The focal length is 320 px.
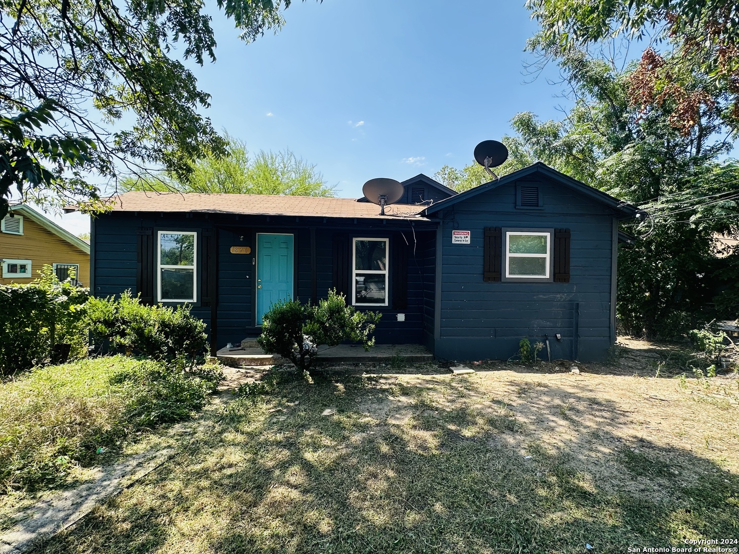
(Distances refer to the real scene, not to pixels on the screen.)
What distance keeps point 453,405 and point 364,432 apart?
1333 mm

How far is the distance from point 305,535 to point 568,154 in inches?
570

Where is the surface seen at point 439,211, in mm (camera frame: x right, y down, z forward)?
(1329, -1242, 5996)

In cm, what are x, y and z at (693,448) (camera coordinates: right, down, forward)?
(305, 162, 298)

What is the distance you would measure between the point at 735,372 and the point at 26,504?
8805 mm

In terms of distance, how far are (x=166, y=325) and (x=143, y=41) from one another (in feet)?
14.9

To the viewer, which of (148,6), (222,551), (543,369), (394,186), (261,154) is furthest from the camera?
(261,154)

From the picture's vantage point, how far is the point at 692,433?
3291 millimetres

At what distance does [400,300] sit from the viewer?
695 cm

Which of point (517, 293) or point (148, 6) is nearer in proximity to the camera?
point (148, 6)

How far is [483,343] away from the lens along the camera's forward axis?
616 centimetres

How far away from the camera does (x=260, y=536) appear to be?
1.86 m

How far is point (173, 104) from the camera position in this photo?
512 cm

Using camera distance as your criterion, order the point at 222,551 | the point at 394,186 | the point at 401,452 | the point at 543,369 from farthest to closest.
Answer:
1. the point at 394,186
2. the point at 543,369
3. the point at 401,452
4. the point at 222,551

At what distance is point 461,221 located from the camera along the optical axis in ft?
20.1

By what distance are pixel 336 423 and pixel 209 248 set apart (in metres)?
4.81

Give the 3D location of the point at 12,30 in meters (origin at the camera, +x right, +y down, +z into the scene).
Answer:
(-4.43, -3.06, 3.92)

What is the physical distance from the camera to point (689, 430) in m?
3.35

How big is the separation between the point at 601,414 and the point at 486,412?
1.37 m

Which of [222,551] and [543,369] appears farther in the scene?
[543,369]

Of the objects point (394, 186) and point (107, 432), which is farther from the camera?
point (394, 186)

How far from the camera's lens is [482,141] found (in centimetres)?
687

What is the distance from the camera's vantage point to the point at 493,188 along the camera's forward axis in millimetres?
6078
